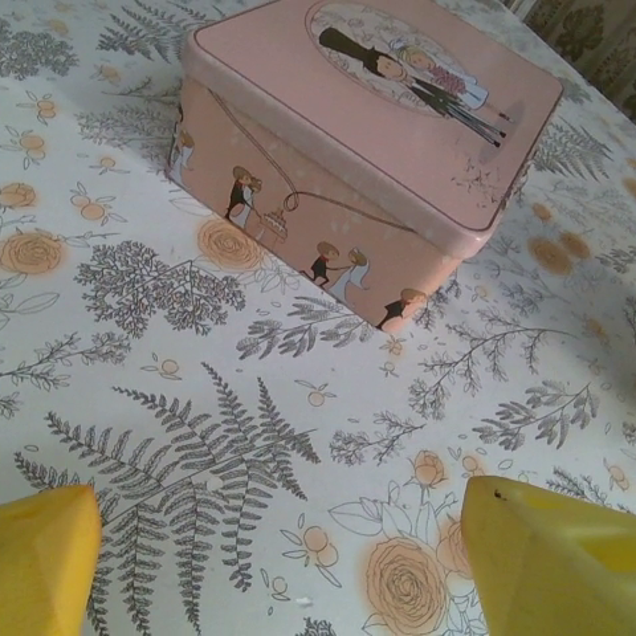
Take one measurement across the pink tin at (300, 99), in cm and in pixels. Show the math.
Physical size ≈ 17.4 cm
Edges: (193, 33), (497, 222)
Size in pixels = √((497 - 193)² + (222 - 33)²) = 358 px
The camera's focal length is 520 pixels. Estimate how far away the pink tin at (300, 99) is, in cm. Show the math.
Distance from the camera = focal length × physical size / size in pixels = 520 × 17.4 / 358 = 25.3 cm
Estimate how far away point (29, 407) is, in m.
0.212
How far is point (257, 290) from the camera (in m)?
0.286
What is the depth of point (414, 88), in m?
0.297
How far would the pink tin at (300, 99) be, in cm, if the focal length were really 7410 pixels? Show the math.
Distance from the camera = focal length × physical size / size in pixels = 7410 × 17.4 / 358 = 360.2 cm
